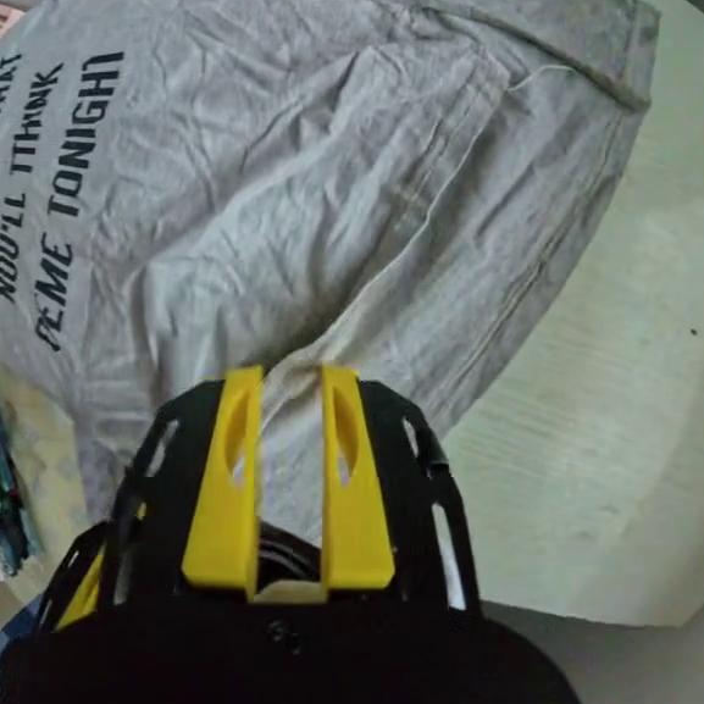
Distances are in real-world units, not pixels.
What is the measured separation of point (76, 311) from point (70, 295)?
1.4cm

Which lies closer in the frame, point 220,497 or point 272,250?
point 220,497

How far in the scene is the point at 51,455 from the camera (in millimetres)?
587

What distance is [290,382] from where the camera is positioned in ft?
0.551

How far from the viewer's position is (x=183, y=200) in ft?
0.515

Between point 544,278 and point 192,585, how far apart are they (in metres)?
0.167

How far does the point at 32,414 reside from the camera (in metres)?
0.567

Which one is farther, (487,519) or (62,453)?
(62,453)

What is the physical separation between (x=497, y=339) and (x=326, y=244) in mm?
90

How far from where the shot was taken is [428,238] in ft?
0.474

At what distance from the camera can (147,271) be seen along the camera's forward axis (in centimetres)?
16.7

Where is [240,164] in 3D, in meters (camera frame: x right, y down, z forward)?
(-0.051, -0.094, 0.148)

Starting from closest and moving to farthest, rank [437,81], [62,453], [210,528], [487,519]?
[210,528]
[437,81]
[487,519]
[62,453]

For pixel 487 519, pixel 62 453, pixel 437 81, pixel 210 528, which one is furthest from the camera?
pixel 62 453

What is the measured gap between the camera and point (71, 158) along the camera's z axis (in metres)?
0.165

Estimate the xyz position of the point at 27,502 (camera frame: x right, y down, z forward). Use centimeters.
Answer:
(-97.2, 45.4, 65.3)

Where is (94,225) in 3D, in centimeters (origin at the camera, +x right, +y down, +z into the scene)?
(-16.5, -8.8, 17.3)

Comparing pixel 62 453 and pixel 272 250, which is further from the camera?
pixel 62 453

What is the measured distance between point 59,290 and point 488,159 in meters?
0.288

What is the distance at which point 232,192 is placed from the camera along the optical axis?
149mm

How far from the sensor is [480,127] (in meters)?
0.129

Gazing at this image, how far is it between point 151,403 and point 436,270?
19.0 cm

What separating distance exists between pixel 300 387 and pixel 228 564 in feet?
0.386
